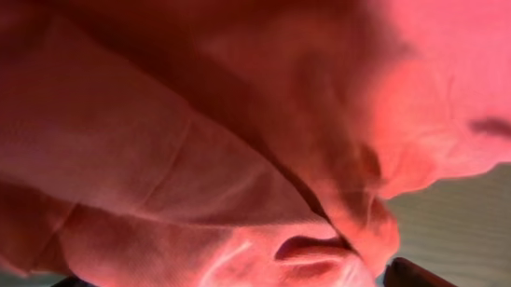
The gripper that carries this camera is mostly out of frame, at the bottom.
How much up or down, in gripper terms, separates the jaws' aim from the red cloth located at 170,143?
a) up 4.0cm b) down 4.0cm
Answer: a) up 4.0cm
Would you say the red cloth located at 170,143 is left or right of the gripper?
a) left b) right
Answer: a) left
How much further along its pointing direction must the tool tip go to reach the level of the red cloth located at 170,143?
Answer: 1.0cm
